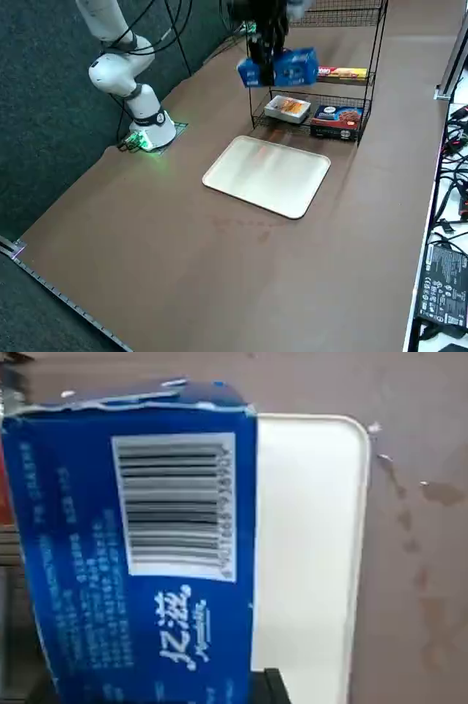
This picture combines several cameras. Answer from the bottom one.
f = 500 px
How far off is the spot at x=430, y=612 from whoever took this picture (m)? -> 0.560m
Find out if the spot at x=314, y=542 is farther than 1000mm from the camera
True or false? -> false
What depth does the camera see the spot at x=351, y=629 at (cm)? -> 56.3cm
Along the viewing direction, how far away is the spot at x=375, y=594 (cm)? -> 55.7cm
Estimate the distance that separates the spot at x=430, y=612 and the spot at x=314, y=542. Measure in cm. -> 14.8cm
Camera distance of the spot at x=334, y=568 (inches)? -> 21.7in
